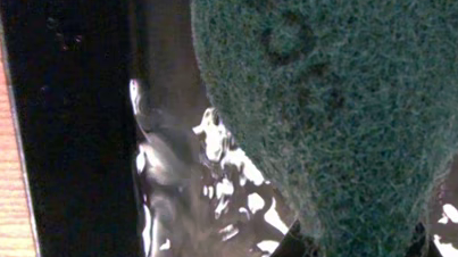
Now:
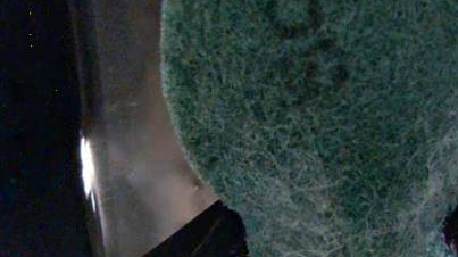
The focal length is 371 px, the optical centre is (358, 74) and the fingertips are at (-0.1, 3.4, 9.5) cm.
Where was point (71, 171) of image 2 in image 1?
[129, 184]
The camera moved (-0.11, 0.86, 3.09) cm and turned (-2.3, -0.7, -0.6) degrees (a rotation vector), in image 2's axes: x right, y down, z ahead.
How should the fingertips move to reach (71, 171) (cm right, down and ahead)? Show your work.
Match in image 1: (129, 184)
Lens distortion: small
With the camera's turn undone = (129, 184) rotated by (2.3, 0.7, 0.6) degrees = (137, 165)
Shift in x = 137 - 71 = 66 px
Pixels from centre = 137 - 358 = -221 px
Depth = (focal length * move right - pixels from centre * move ahead) / shift = (371 * (-0.11) - (-221) * 3.09) / 66 = (-40.81 - (-682.89)) / 66 = 642.08 / 66 = 9.7 cm
Right of the camera: about -7.7 cm
Down from the camera: about 2.6 cm
From the fingertips = (right, down, depth) - fingertips = (-7.7, 2.6, 9.7) - (-0.1, 3.4, 9.5) = (-7.6, -0.8, 0.2) cm
Would closing now pinch that exact spot? no
